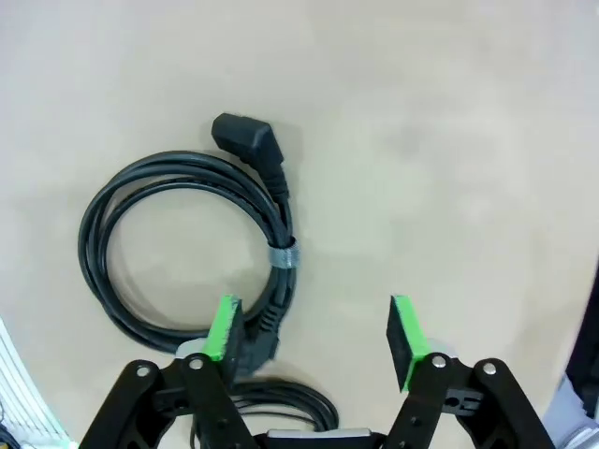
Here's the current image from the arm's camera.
Seen from the camera, point (424, 152) lies at a depth of 20.8 cm.
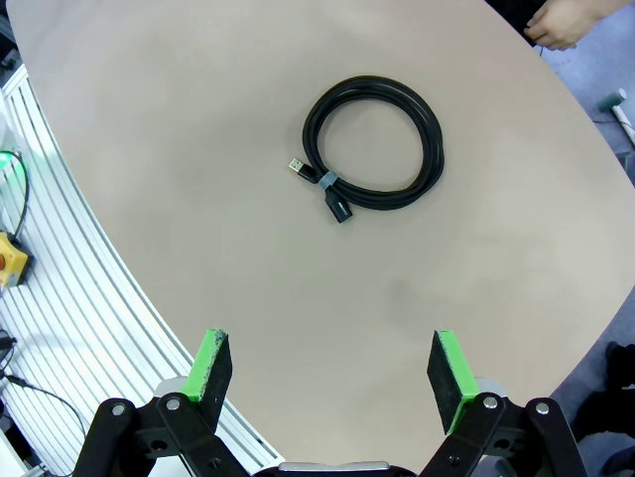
Seen from the camera, the beige bench seen at (179, 150) lies at a depth of 38.4 cm.
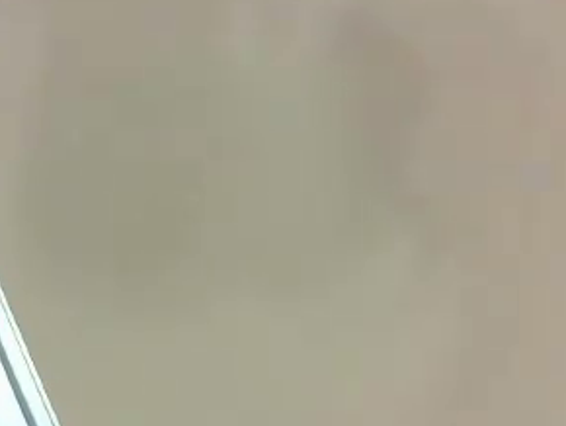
Seen from the camera, point (270, 104) lies at a depth of 42.6 cm.
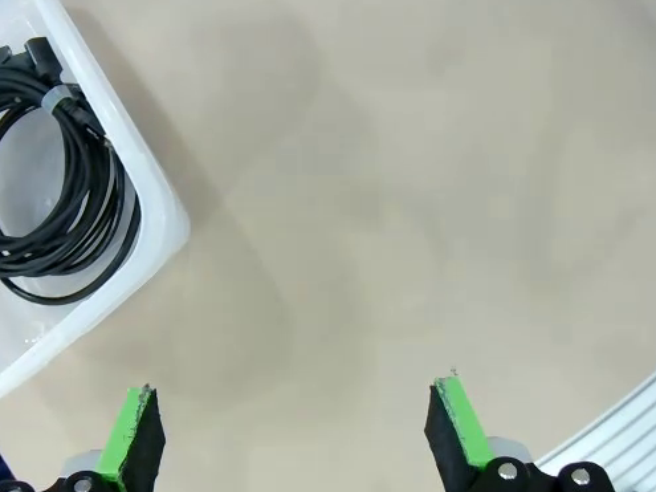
Seen from the camera, point (381, 21) lies at a depth of 32.8 cm.
